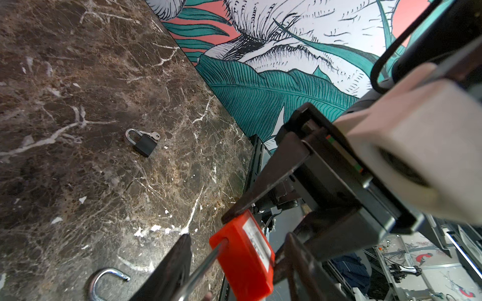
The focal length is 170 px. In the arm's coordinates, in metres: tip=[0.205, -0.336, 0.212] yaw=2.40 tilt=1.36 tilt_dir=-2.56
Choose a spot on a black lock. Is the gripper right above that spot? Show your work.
Black lock: pixel (145, 144)
Going straight down, the gripper lands at: (234, 242)
Offset right in the image ~ -0.026 m
Offset up in the image ~ 0.177 m
Image right, in the arm's axes = (cos(yaw), sin(yaw)) = (cos(2.40), sin(2.40)) = (-0.737, 0.675)
Image up, in the arm's axes = (-sin(yaw), cos(yaw)) = (-0.675, -0.737)
Move = offset right * image right + offset up * image up = -0.026 * (-0.737, 0.675) + 0.177 * (-0.675, -0.737) = (-0.100, -0.148) m
Target = tip + move = (0.205, -0.336) + (-0.100, -0.148) = (0.105, -0.484) m
Length of the move = sqrt((-0.100)**2 + (-0.148)**2) = 0.179 m
Lined up (within 0.02 m)? 0.179 >= 0.02, so no
